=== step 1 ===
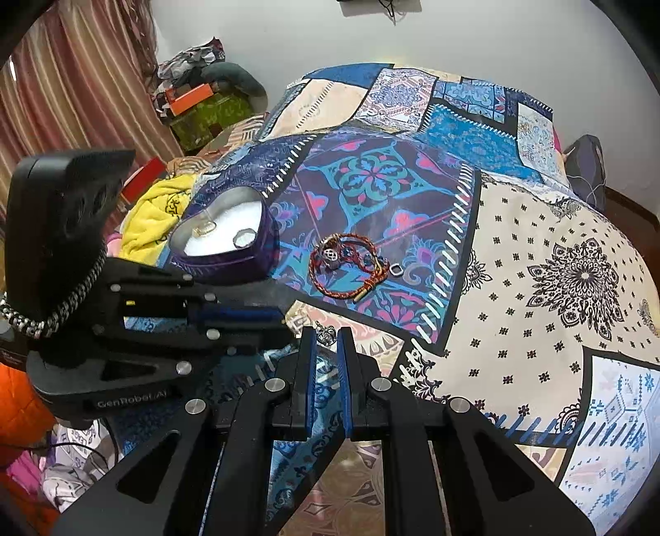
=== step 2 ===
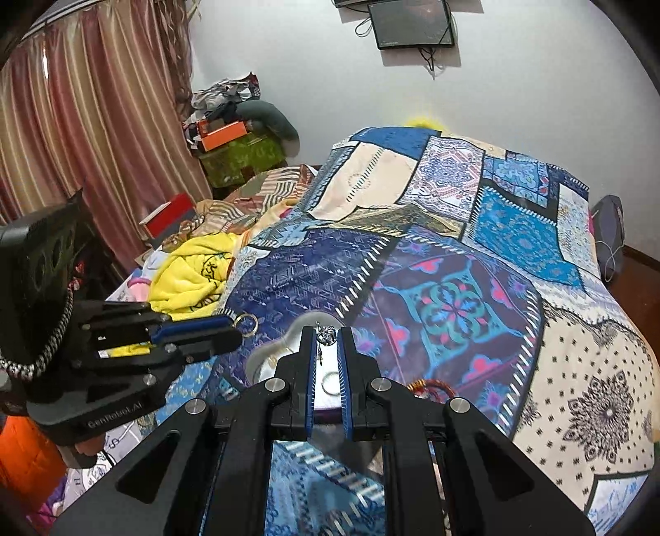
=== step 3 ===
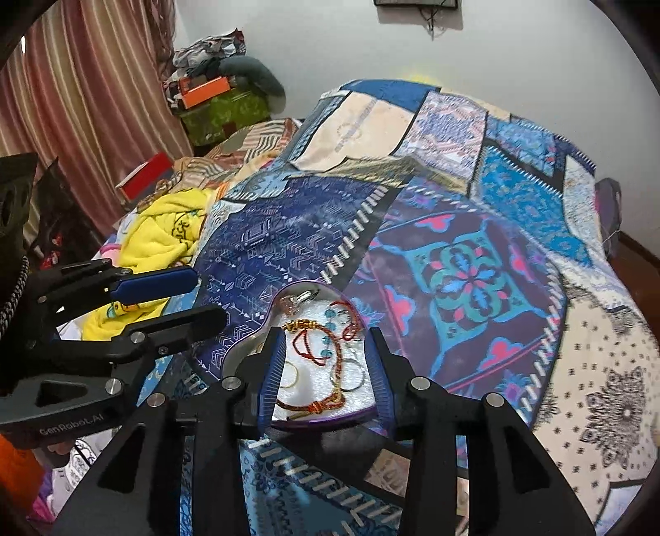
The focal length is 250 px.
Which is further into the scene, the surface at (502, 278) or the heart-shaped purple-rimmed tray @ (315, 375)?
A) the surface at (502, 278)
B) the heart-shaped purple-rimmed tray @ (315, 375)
A
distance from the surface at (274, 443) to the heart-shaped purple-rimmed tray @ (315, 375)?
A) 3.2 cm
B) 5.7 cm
B
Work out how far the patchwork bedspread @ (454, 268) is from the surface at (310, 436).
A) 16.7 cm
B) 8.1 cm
A
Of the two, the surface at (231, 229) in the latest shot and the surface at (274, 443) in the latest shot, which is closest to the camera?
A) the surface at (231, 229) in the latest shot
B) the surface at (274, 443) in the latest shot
B
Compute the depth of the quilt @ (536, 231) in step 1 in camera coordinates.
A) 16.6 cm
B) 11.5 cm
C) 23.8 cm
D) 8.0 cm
A
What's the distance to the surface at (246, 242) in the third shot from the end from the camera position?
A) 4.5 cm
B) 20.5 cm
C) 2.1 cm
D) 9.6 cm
B
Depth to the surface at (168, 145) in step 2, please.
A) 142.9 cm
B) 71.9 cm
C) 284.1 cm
A
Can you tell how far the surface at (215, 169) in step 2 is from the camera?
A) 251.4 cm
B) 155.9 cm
B
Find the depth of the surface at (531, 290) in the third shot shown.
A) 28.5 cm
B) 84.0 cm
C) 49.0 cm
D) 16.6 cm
D
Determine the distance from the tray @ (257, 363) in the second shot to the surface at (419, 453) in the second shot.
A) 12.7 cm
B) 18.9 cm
B
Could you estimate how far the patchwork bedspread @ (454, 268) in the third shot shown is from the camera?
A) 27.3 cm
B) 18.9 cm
B
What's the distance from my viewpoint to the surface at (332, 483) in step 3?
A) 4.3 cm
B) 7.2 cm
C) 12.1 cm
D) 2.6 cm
C
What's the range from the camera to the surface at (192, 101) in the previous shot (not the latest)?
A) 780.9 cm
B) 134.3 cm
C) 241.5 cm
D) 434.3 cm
B
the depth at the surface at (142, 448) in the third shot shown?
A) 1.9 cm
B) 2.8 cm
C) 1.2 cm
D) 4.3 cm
D
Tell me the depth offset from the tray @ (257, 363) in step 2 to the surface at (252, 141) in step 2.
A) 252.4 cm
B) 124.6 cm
B
